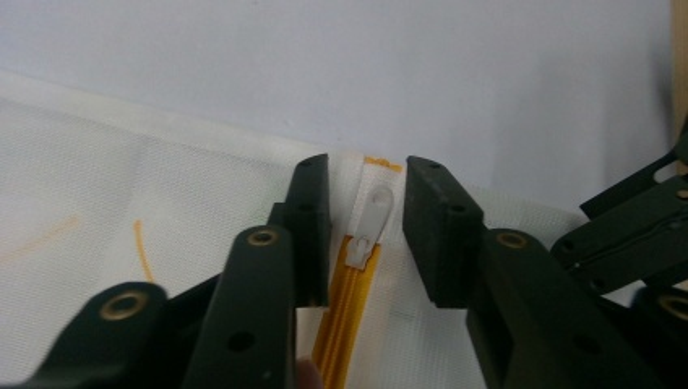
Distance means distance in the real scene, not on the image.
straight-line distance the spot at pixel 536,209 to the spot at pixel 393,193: 51 mm
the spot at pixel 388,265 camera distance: 112 mm
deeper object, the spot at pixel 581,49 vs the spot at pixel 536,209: the spot at pixel 581,49
